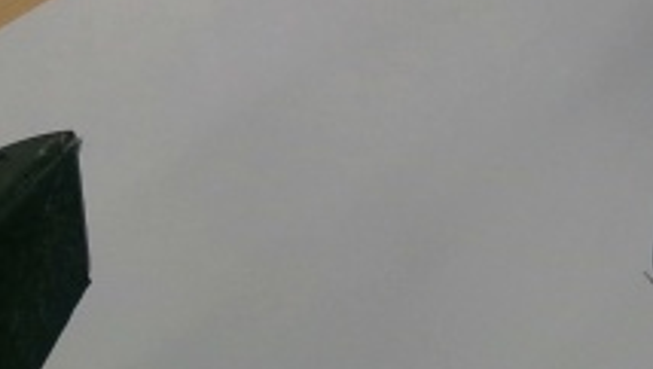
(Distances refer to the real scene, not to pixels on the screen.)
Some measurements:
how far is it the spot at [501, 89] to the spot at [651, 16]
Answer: approx. 0.087m
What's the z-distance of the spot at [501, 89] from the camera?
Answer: approx. 0.319m
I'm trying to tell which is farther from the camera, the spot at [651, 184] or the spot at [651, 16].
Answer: the spot at [651, 16]
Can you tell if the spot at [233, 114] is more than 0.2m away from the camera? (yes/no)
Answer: yes
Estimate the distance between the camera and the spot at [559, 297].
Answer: approx. 0.265m
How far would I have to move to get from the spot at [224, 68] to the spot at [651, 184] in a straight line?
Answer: approx. 0.212m
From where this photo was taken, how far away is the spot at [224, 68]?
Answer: approx. 0.351m
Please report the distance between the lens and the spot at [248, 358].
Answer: approx. 0.270m
